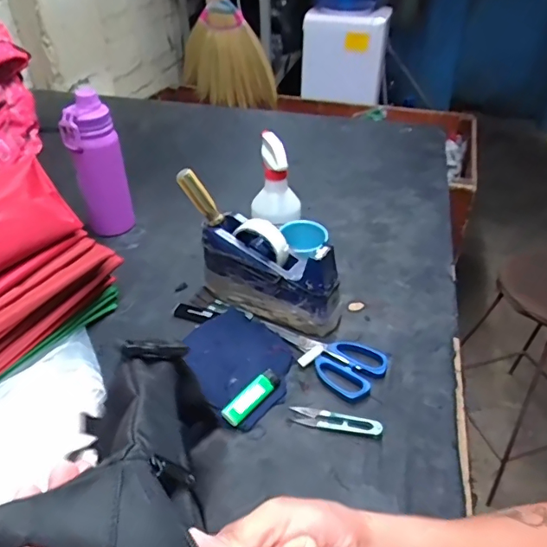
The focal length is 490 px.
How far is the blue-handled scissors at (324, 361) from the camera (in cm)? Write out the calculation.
Opposite edges: (261, 320), (387, 368)
Actual size across the view ≈ 17.5 cm
Apparent size = sqrt((387 - 261)^2 + (368 - 320)^2) = 135 px
Distance from the camera = focal length * actual size / apparent size = 490 * 17.5 / 135 = 63.5 cm
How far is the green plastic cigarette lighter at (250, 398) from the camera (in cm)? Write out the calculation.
Opposite edges: (226, 421), (275, 374)
Actual size across the view ≈ 7.8 cm
Apparent size = sqrt((275 - 226)^2 + (421 - 374)^2) = 68 px
Distance from the camera = focal length * actual size / apparent size = 490 * 7.8 / 68 = 56.2 cm
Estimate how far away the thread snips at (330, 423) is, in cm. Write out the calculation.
Opposite edges: (290, 411), (383, 426)
Actual size across the view ≈ 10.5 cm
Apparent size = sqrt((383 - 290)^2 + (426 - 411)^2) = 94 px
Distance from the camera = focal length * actual size / apparent size = 490 * 10.5 / 94 = 54.7 cm
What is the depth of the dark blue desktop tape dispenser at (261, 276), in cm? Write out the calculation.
Opposite edges: (202, 247), (339, 297)
Actual size across the view ≈ 20.3 cm
Apparent size = sqrt((339 - 202)^2 + (297 - 247)^2) = 146 px
Distance from the camera = focal length * actual size / apparent size = 490 * 20.3 / 146 = 68.1 cm
